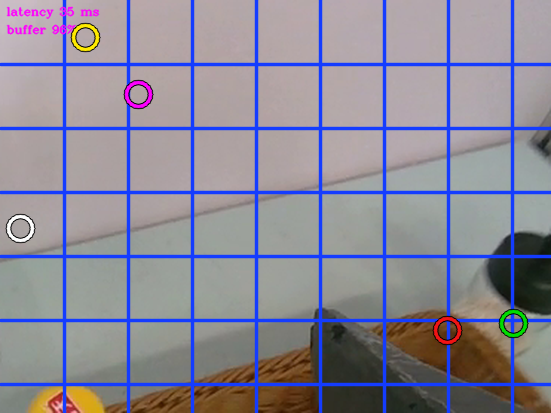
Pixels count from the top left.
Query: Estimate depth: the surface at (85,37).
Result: about 17.2 in
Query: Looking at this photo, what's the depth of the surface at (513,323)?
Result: about 20.0 in
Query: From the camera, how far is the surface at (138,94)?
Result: about 19.4 in
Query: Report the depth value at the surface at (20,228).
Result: about 20.6 in
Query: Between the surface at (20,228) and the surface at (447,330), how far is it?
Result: about 14.0 in
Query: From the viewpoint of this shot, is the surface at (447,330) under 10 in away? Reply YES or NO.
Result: NO
